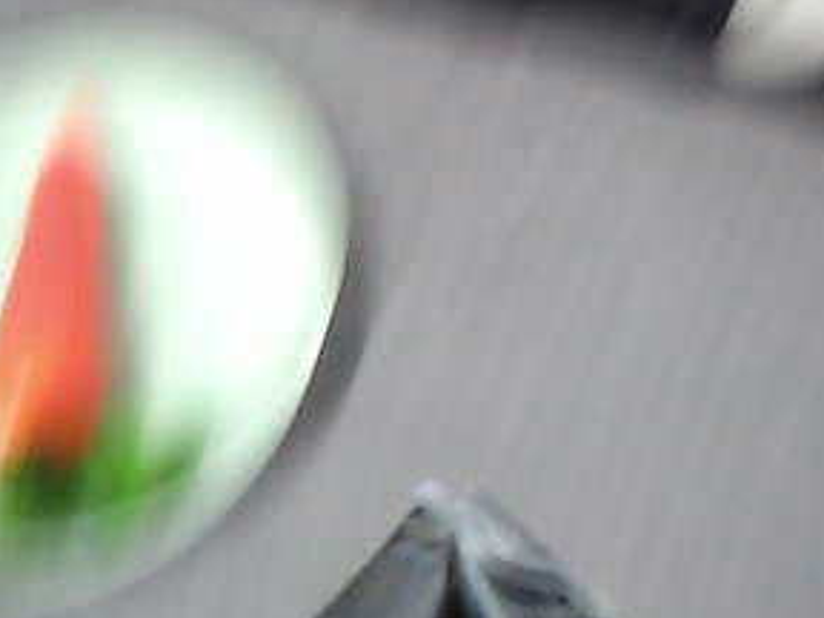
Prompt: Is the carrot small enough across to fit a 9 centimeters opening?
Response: yes

